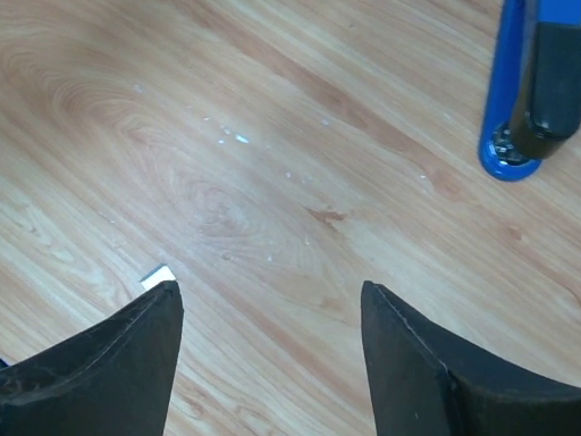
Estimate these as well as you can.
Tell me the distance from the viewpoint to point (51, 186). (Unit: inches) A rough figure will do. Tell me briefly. The depth of point (51, 186) is 13 inches.
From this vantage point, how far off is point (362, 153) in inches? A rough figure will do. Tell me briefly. Judging by eye, point (362, 153) is 12 inches from the camera.
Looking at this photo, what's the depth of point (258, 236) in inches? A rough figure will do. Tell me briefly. Measured from the camera, point (258, 236) is 12 inches away.
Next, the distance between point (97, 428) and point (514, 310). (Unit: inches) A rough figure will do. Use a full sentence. Point (514, 310) lies at a distance from point (97, 428) of about 11 inches.
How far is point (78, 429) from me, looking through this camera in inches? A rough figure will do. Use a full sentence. Seen from the camera, point (78, 429) lies at a depth of 3 inches.
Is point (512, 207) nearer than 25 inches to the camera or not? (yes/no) Yes.
